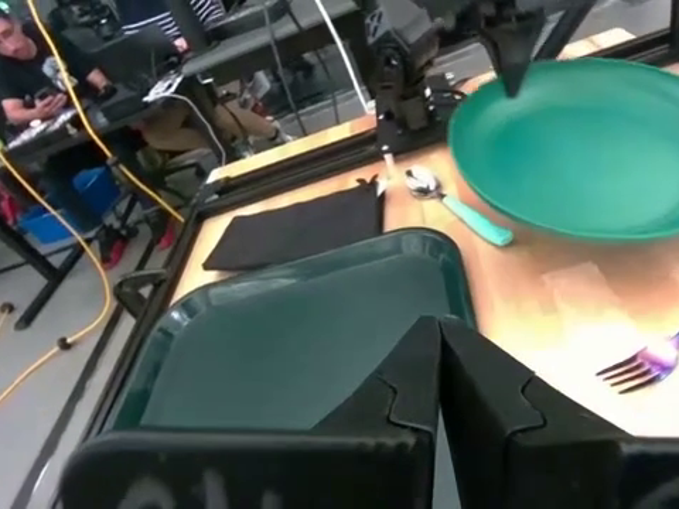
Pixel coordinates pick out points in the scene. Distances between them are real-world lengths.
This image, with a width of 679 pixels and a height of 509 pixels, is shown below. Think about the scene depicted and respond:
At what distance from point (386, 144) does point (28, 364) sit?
243.3 centimetres

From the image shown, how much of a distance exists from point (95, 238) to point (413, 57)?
2.88 metres

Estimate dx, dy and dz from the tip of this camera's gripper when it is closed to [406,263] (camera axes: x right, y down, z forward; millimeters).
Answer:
(52, -10, 373)

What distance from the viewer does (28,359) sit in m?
2.39

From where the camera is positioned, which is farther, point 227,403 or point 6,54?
point 6,54

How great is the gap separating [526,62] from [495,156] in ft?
0.35

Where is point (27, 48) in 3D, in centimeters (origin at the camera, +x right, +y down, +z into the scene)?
(-163.3, -108.4, 255.6)

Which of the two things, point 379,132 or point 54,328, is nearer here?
point 379,132

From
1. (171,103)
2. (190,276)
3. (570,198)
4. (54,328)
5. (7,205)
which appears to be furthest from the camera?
(7,205)

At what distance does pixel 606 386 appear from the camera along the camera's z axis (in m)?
0.31

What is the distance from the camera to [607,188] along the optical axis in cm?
39.7

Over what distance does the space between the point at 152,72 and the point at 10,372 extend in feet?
5.30

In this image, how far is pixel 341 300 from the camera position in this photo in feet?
1.57

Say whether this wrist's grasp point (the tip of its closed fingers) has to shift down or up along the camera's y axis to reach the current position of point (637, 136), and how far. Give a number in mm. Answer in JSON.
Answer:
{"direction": "up", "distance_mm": 135}

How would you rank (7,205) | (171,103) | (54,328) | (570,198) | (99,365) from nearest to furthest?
(570,198) < (171,103) < (99,365) < (54,328) < (7,205)

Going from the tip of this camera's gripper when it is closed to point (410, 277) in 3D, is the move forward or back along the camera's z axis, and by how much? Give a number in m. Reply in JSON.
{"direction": "forward", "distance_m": 0.355}

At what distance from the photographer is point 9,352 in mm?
2527

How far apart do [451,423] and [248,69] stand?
3.318 ft

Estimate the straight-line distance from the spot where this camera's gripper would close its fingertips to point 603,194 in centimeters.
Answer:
36.8

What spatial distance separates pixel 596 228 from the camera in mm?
371

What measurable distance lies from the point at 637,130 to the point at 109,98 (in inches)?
82.69

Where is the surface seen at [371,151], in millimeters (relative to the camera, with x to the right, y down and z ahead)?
(49, -151, 676)

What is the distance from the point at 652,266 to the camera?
14.21 inches

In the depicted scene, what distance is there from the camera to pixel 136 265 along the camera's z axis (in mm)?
2711

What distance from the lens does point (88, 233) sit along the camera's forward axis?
2.86 metres

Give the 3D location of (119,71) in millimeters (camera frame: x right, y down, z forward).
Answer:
(-978, -820, 2137)

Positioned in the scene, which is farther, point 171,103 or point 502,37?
point 171,103
